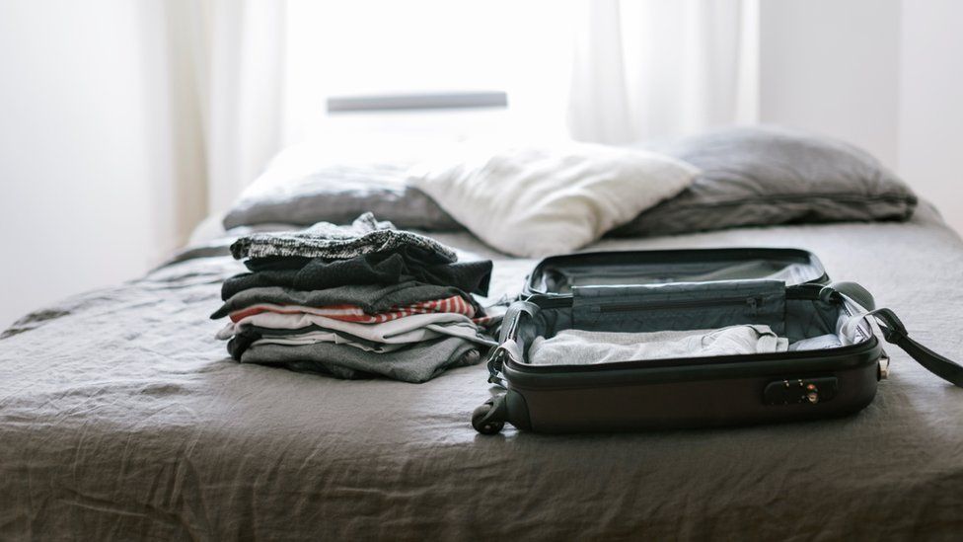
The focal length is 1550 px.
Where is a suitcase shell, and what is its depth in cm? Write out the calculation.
Pixel: (686, 375)
Edge pixels: (490, 354), (875, 337)
Apparent span = √((875 − 490)² + (354 − 337)²) = 385 px
Physical span ≈ 48.9 cm
Depth = focal length × physical span / apparent span = 1550 × 48.9 / 385 = 196.9 cm
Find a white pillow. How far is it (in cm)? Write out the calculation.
Pixel: (549, 193)
Edge pixels: (412, 185), (691, 183)
Apparent span = √((691 − 412)² + (185 − 183)²) = 279 px
Physical span ≈ 57.8 cm
Depth = focal length × physical span / apparent span = 1550 × 57.8 / 279 = 321.1 cm
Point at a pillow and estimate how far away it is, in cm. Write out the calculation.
Pixel: (775, 183)
Edge pixels: (612, 233), (899, 180)
Apparent span = √((899 − 612)² + (233 − 180)²) = 292 px
Physical span ≈ 61.6 cm
Depth = focal length × physical span / apparent span = 1550 × 61.6 / 292 = 327.0 cm
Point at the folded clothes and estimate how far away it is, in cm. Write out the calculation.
Pixel: (363, 272)
Edge pixels: (225, 280), (489, 269)
Apparent span = √((489 − 225)² + (280 − 269)²) = 264 px
Physical span ≈ 39.2 cm
Depth = focal length × physical span / apparent span = 1550 × 39.2 / 264 = 230.2 cm
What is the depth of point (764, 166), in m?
3.31
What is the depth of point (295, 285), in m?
2.28
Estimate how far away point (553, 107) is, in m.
4.15
